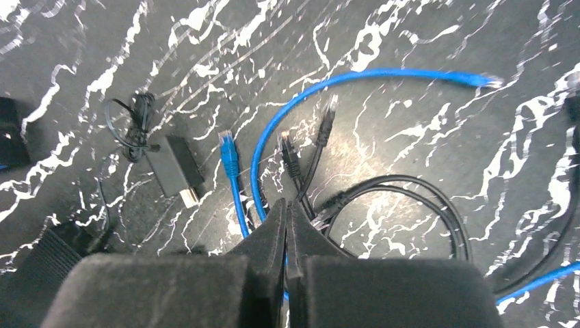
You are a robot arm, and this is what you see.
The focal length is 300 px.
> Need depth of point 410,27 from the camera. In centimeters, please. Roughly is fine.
Roughly 26 cm
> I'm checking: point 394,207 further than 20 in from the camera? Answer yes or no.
No
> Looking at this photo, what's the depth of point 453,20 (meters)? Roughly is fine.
Roughly 0.26 m
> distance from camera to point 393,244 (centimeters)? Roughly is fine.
Roughly 28 cm
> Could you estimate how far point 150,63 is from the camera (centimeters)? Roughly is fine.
Roughly 28 cm
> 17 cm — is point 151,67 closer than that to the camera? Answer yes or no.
No
